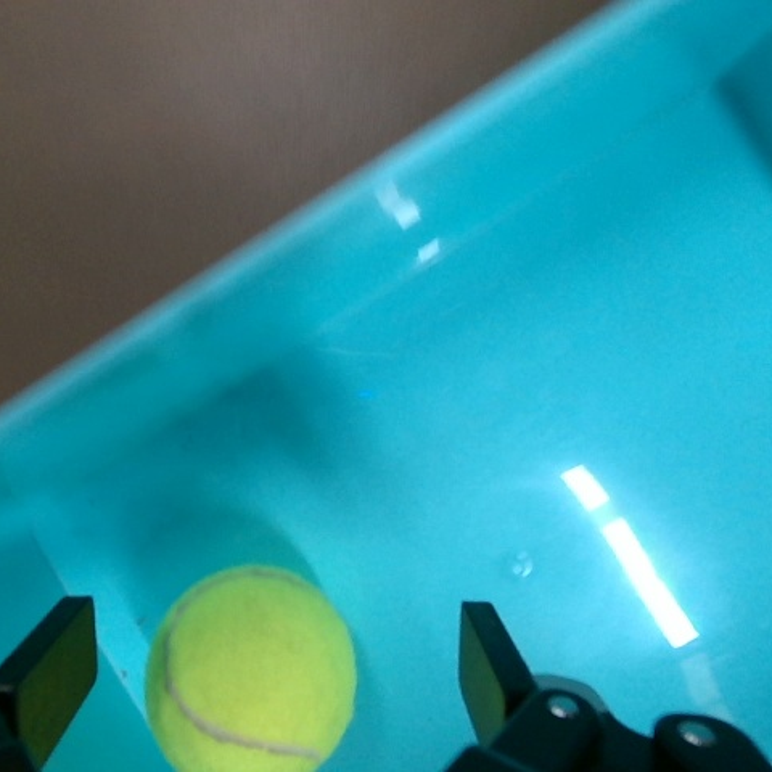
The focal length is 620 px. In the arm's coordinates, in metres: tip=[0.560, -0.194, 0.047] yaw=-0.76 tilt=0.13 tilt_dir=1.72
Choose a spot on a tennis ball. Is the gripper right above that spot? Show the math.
Tennis ball: at (250, 679)
Going straight down, the gripper lands at: (299, 574)
Gap right in the image ≈ -0.010 m
Gap up in the image ≈ -0.020 m
Image right, in the arm's axes = (cos(yaw), sin(yaw)) = (cos(-0.76), sin(-0.76)) = (0.725, -0.689)
Image up, in the arm's axes = (-sin(yaw), cos(yaw)) = (0.689, 0.725)
Move = gap right · image right + gap up · image up = -0.010 · (0.725, -0.689) + (-0.020) · (0.689, 0.725) = (-0.021, -0.008) m
New position = tip + move = (0.560, -0.194) + (-0.021, -0.008) = (0.539, -0.202) m
Length of the move = √((-0.021)² + (-0.008)²) = 0.022 m
Lined up (within 0.02 m)? 0.022 ≥ 0.02, so no
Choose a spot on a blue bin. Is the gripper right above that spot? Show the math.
Blue bin: at (521, 373)
Going straight down, the gripper lands at: (299, 574)
Gap right in the image ≈ 0.073 m
Gap up in the image ≈ 0.063 m
Image right, in the arm's axes = (cos(yaw), sin(yaw)) = (cos(-0.76), sin(-0.76)) = (0.725, -0.689)
Image up, in the arm's axes = (-sin(yaw), cos(yaw)) = (0.689, 0.725)
Move = gap right · image right + gap up · image up = 0.073 · (0.725, -0.689) + 0.063 · (0.689, 0.725) = (0.096, -0.005) m
New position = tip + move = (0.560, -0.194) + (0.096, -0.005) = (0.656, -0.199) m
Length of the move = √(0.096² + (-0.005)²) = 0.096 m
Lined up (within 0.02 m)? 0.096 ≥ 0.02, so no
